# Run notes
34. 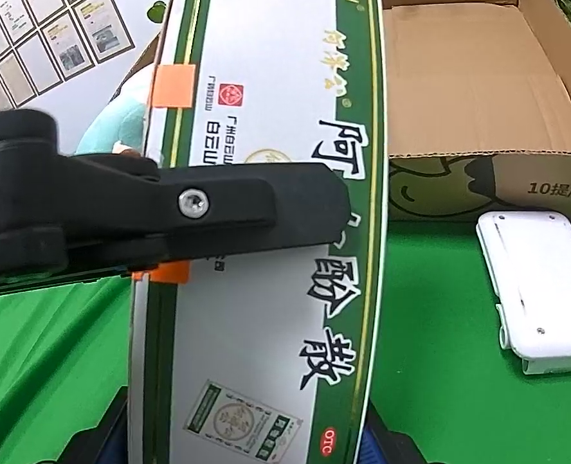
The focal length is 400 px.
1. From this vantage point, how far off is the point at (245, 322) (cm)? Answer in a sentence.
It's roughly 9.3 centimetres from the lens.
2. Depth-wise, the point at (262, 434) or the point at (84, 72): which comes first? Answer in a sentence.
The point at (262, 434) is closer.
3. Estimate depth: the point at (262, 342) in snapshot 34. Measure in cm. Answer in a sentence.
It's roughly 9.4 centimetres from the lens.
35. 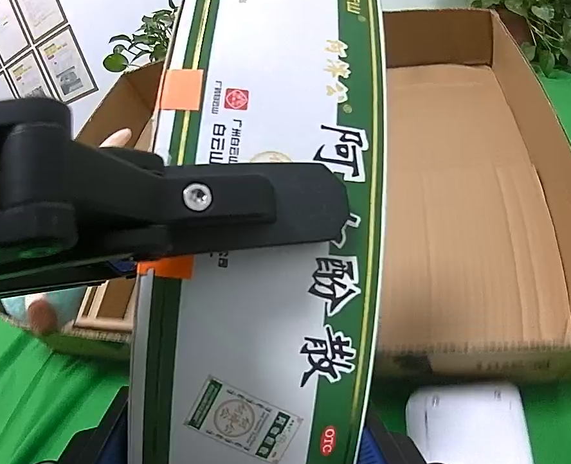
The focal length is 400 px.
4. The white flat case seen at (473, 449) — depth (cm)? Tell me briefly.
Estimated at 14.9 centimetres.
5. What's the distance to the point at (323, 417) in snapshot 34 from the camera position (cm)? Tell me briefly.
Approximately 9.5 centimetres.
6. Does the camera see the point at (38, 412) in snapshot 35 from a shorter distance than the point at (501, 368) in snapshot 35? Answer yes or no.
No
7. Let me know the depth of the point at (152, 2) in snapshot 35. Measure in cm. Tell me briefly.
116.3 centimetres or so.
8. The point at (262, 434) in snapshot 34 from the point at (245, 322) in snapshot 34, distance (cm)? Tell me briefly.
Best guess: 3.0 centimetres.
